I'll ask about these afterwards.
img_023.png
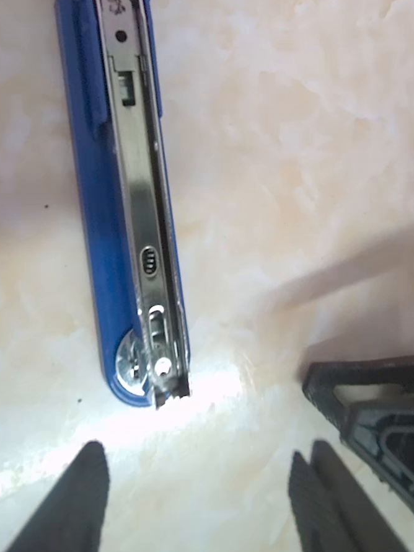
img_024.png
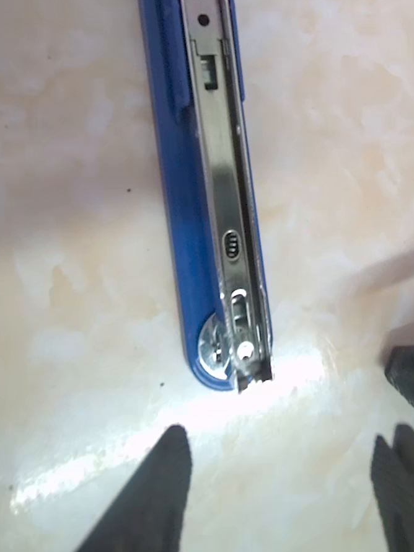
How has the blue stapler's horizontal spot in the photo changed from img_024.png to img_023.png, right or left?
left

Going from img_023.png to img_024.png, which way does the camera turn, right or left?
left

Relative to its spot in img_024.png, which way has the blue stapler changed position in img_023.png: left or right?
left

